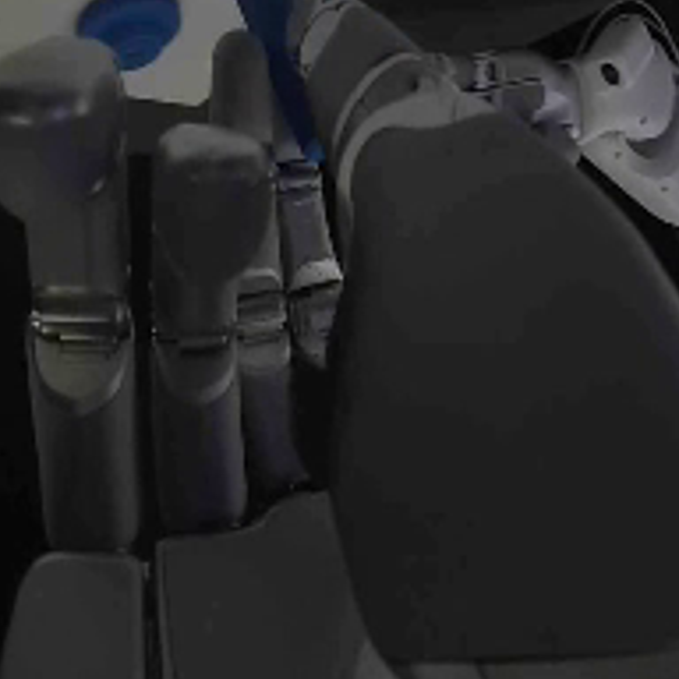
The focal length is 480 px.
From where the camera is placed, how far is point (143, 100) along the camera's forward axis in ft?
1.19

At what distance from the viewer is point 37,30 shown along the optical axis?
0.21 m

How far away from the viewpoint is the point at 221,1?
0.26m

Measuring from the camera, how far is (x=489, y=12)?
46.4 cm

